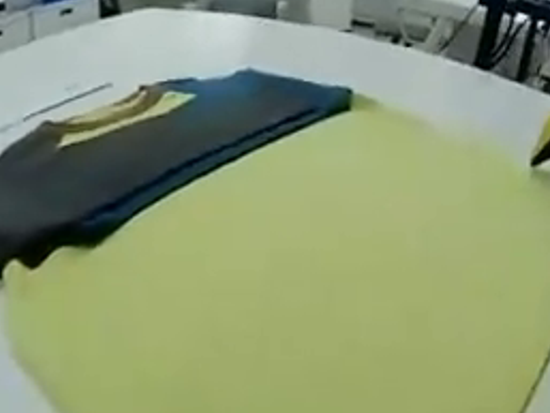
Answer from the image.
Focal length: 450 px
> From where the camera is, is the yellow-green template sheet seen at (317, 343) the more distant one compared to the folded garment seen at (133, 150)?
no
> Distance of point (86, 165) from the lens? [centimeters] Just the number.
31.9
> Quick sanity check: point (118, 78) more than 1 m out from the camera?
no
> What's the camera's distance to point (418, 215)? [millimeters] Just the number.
268
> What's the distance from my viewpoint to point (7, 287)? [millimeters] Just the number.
214
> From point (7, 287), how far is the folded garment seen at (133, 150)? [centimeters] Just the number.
14.9
